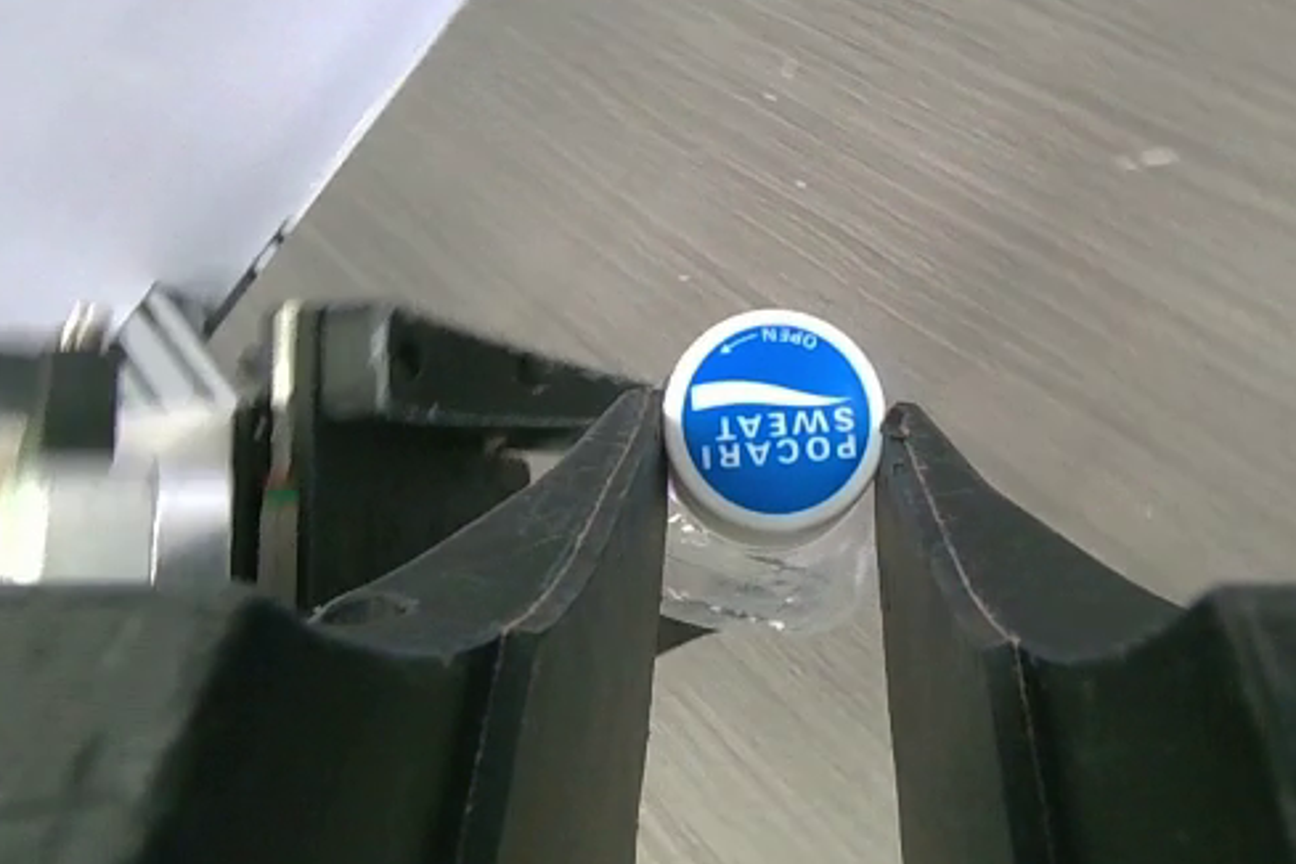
The real width of the blue label at <777, 406> is roughly 2.4 cm.
